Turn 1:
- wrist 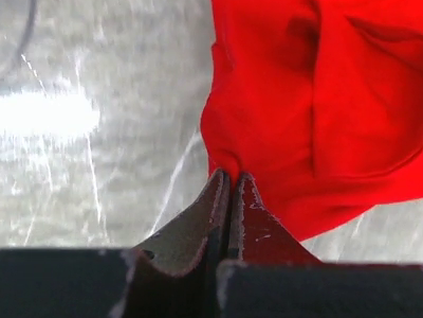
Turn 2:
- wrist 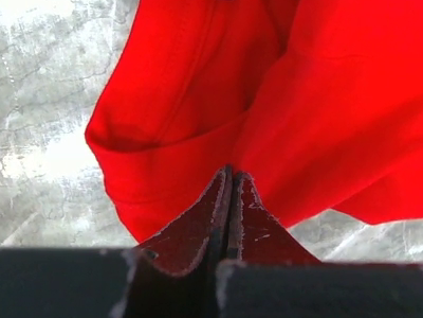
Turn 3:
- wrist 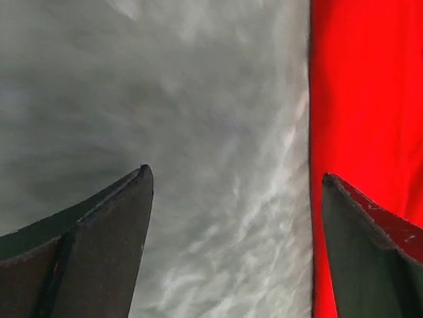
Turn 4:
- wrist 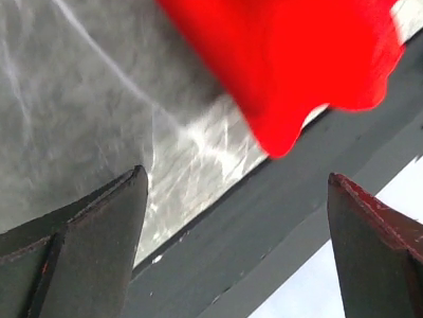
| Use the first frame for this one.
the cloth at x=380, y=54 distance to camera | 8.7 in |
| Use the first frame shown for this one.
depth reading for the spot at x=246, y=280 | 1.3 in |
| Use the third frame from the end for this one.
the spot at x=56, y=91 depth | 6.6 in |
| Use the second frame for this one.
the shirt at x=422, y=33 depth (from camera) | 6.1 in |
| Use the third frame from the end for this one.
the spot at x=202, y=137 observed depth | 6.8 in |
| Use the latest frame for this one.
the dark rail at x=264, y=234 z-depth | 9.1 in |
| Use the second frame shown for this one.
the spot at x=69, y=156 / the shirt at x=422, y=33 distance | 6.0 in |
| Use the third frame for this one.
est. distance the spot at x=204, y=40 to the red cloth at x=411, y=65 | 5.9 in |
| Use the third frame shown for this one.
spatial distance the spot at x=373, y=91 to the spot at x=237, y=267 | 4.8 in |
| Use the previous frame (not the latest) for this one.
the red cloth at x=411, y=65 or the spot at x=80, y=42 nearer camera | the spot at x=80, y=42 |
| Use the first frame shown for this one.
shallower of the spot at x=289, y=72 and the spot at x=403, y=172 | the spot at x=289, y=72 |
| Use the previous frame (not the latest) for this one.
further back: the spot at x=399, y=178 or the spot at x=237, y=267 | the spot at x=399, y=178 |
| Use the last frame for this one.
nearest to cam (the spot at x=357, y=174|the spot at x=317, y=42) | the spot at x=317, y=42 |
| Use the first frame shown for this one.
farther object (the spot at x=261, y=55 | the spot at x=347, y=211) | the spot at x=347, y=211 |
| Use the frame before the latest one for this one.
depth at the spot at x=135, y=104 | 6.0 in |
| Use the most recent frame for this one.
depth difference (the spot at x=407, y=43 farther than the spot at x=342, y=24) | 2.8 in |
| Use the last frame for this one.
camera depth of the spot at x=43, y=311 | 3.3 in |
